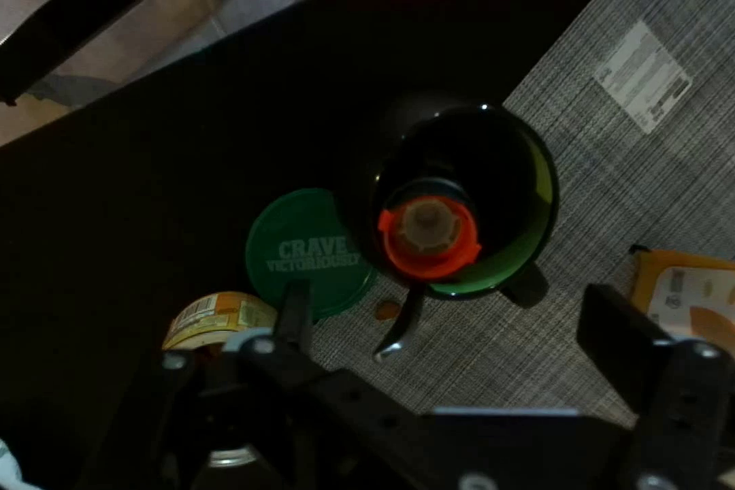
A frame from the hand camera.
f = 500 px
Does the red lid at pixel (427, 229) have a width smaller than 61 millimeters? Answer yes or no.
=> Yes.
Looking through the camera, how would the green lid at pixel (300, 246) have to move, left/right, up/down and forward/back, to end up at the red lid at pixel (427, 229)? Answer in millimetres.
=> 66 millimeters to the right, 7 millimeters up, 119 millimeters back.
